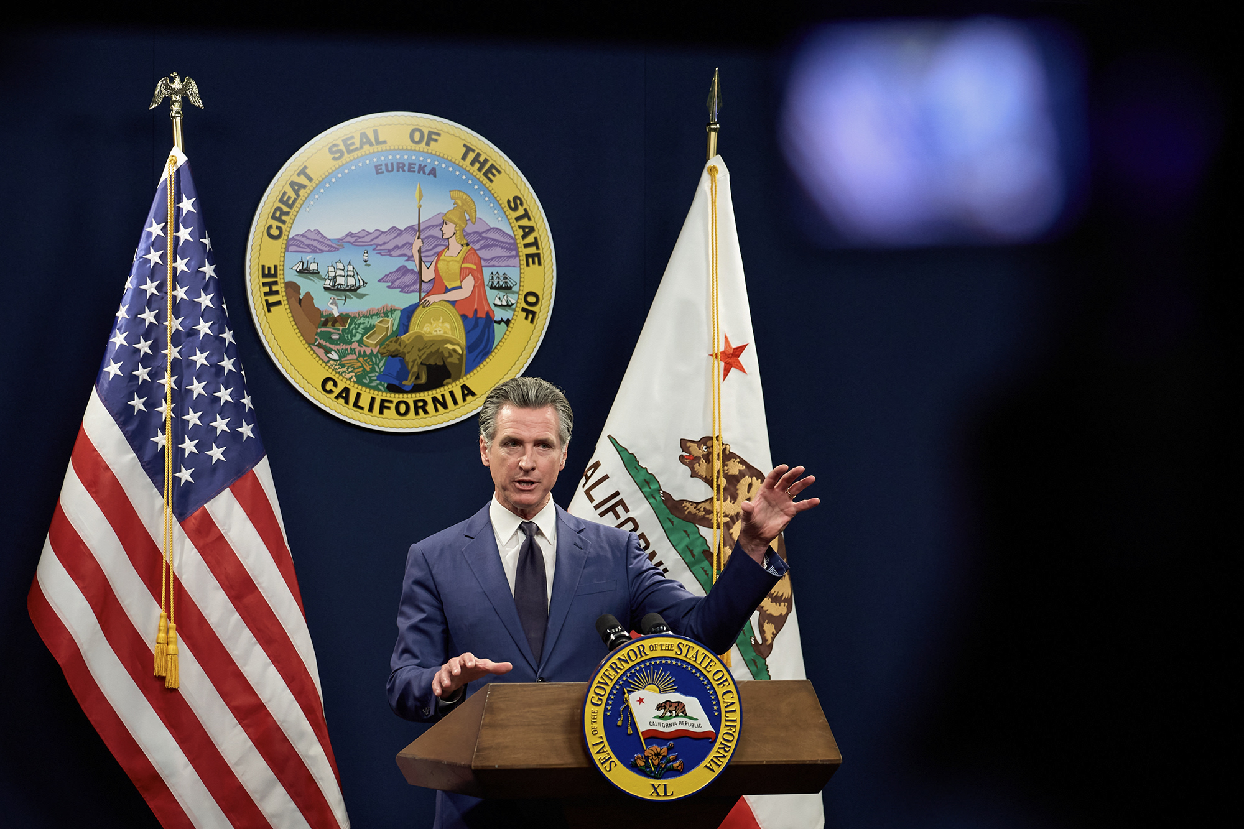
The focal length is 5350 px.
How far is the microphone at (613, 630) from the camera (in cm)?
913.5
